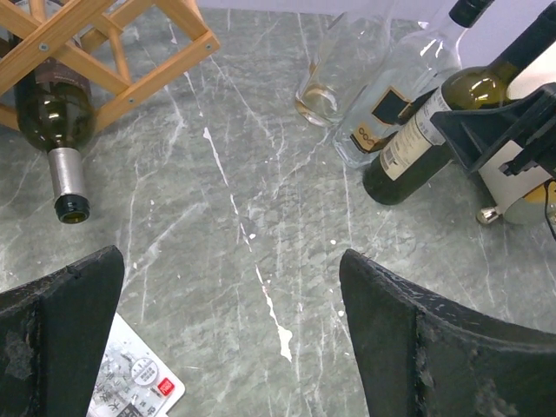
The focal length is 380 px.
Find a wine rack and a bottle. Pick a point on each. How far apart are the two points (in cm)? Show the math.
Wine rack: pixel (45, 35), depth ≈ 31.5 cm
Bottle: pixel (421, 61), depth ≈ 42.3 cm
Difference across the image ≈ 37.1 cm
Depth difference = 42.3 − 31.5 = 10.8 cm
Distance = √(difference across the image² + depth difference²) = √(37.1² + 10.8²) = 38.6 cm
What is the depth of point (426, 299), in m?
0.09
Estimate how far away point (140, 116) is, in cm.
51.1
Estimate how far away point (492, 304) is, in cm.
52.2
